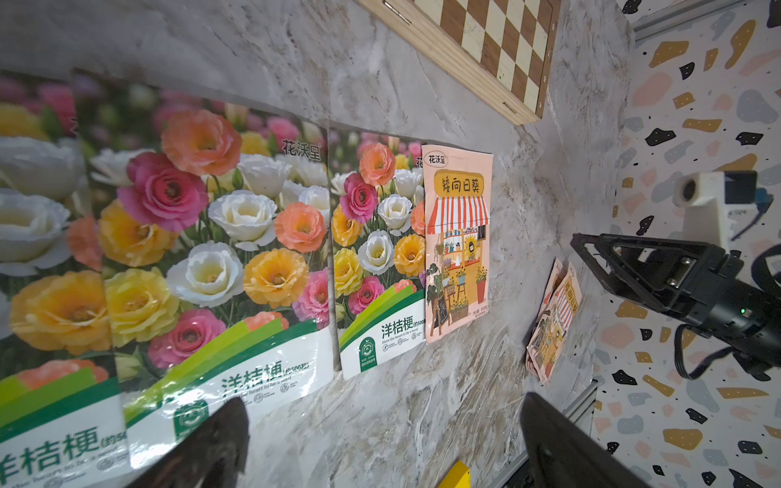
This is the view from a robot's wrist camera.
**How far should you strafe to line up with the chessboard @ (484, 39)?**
8 centimetres to the right

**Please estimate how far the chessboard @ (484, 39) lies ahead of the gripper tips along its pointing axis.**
22 centimetres

